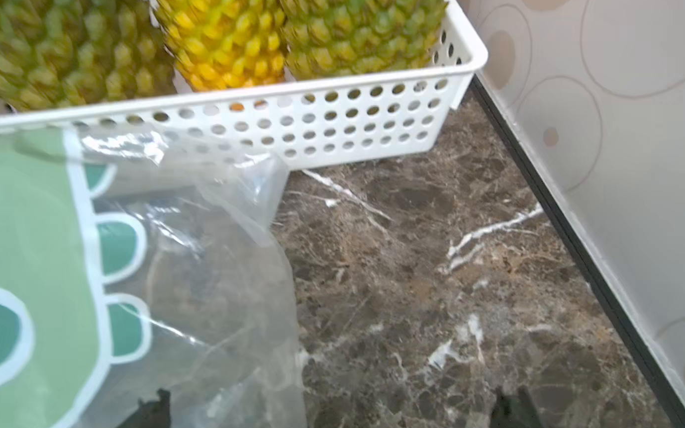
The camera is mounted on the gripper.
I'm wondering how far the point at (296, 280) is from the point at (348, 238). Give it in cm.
Approximately 4.7 cm.
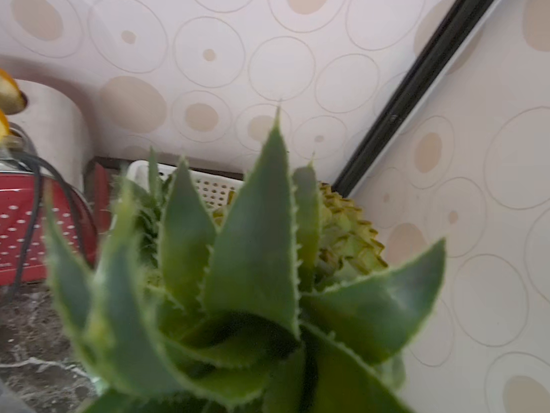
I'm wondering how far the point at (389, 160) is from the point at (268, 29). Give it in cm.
Approximately 30.4 cm.
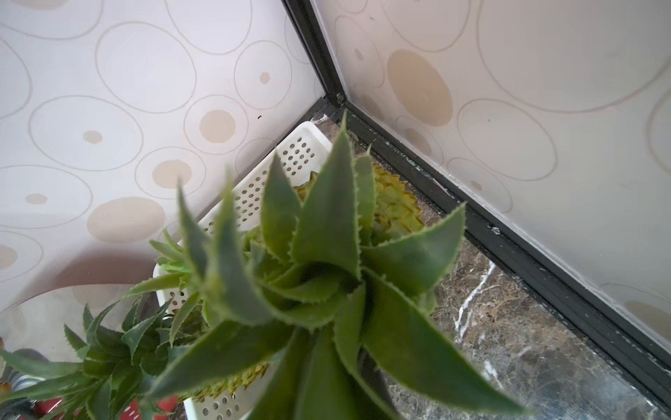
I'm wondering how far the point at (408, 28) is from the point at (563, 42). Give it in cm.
Approximately 13.5 cm.
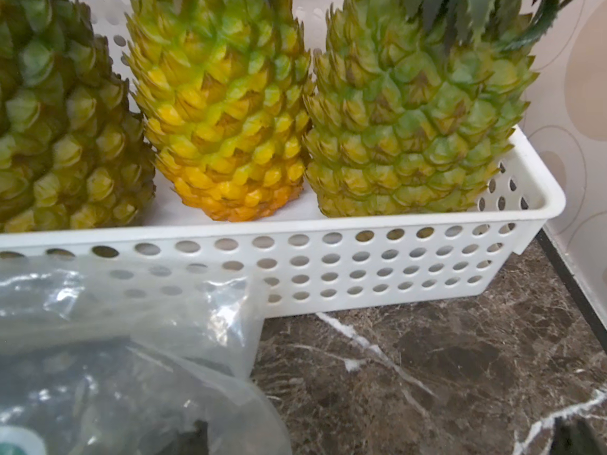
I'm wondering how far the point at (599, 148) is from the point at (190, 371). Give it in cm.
Approximately 33.5 cm.
